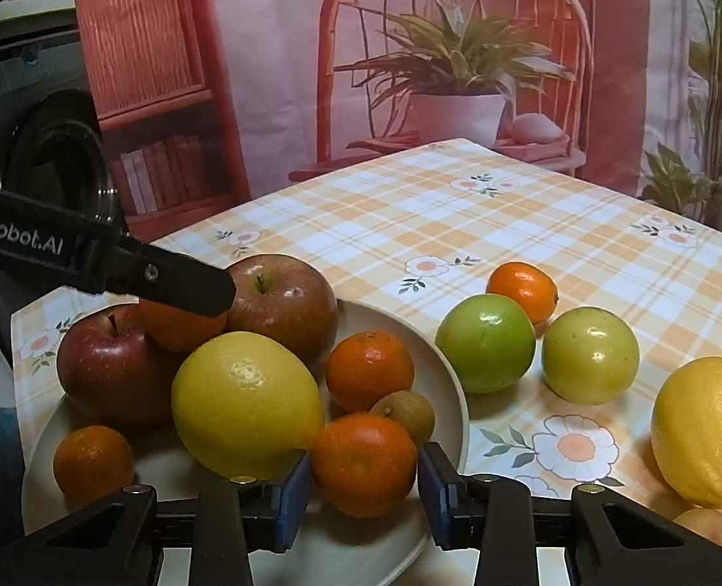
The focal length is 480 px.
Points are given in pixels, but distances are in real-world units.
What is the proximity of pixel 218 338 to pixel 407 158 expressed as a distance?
1.461 ft

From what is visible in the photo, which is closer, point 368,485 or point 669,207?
point 368,485

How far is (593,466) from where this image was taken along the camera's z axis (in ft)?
0.583

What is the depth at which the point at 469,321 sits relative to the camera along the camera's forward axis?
0.687 ft

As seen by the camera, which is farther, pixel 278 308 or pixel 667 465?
pixel 278 308

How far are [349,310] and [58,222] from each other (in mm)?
165

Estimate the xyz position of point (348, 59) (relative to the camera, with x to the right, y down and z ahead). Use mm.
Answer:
(-17, -324, 614)

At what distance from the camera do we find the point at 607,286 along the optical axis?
0.968 feet

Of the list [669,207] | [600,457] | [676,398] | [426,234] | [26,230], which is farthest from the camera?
[669,207]

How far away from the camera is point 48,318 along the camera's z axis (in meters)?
0.339

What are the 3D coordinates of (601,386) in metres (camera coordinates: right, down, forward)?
(0.104, 0.039, 0.189)

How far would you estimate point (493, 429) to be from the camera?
203 mm

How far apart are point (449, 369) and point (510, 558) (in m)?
0.136

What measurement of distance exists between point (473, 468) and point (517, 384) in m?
0.058

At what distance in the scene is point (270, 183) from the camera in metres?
0.696

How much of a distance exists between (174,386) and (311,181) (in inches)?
15.22

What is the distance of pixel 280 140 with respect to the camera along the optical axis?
66.6 cm

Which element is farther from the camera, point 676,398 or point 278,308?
point 278,308

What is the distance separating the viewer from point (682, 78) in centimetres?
62.3

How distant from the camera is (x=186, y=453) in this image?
0.659 feet

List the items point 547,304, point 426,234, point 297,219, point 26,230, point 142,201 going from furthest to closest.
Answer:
1. point 142,201
2. point 297,219
3. point 426,234
4. point 547,304
5. point 26,230

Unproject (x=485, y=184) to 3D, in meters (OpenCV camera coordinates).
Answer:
(0.125, -0.111, 0.471)

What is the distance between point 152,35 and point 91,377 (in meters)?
0.570
